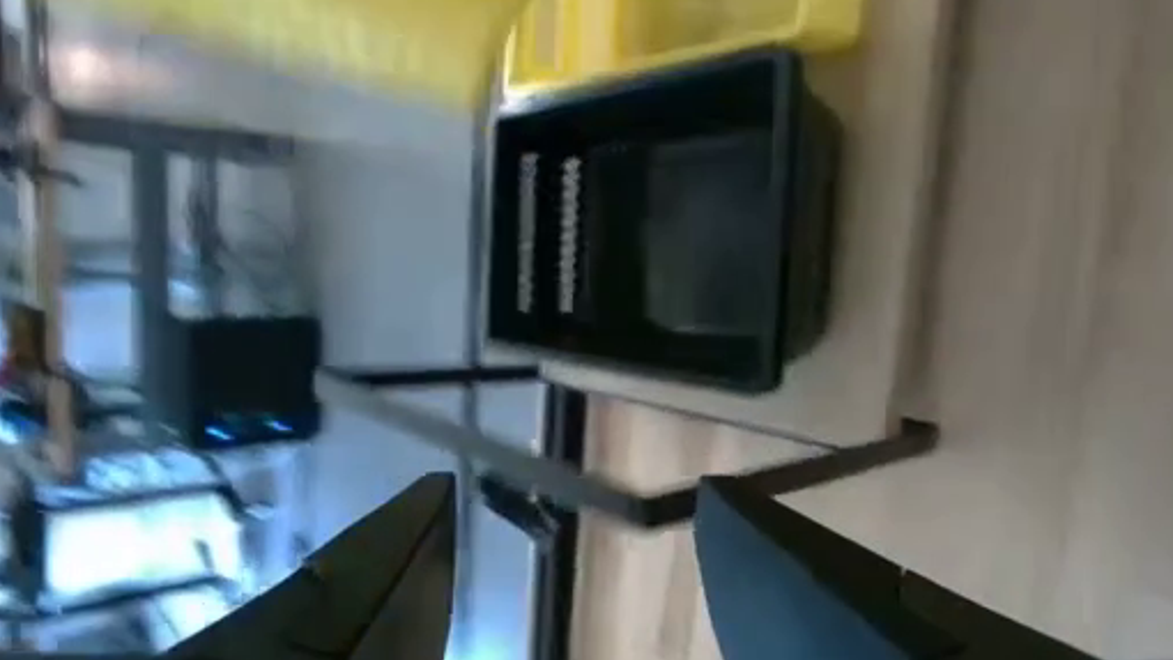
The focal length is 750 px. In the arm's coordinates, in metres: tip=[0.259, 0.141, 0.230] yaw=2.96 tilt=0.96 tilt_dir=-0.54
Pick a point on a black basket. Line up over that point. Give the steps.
Black basket: pixel (668, 215)
Spot straight below the gripper: (1124, 410)
Offset right in the image ~ -0.163 m
Offset up in the image ~ 0.084 m
Image right, in the arm's axes = (cos(yaw), sin(yaw)) = (cos(2.96), sin(2.96)) = (-0.984, 0.181)
Image up, in the arm's axes = (-sin(yaw), cos(yaw)) = (-0.181, -0.984)
Move = offset right * image right + offset up * image up = -0.163 * (-0.984, 0.181) + 0.084 * (-0.181, -0.984) = (0.145, -0.112) m
Goal = tip + move = (0.259, 0.141) + (0.145, -0.112) = (0.404, 0.029) m
Distance to move = sqrt(0.145**2 + (-0.112)**2) = 0.183 m
Already lined up (within 0.02 m)? 0.183 >= 0.02, so no
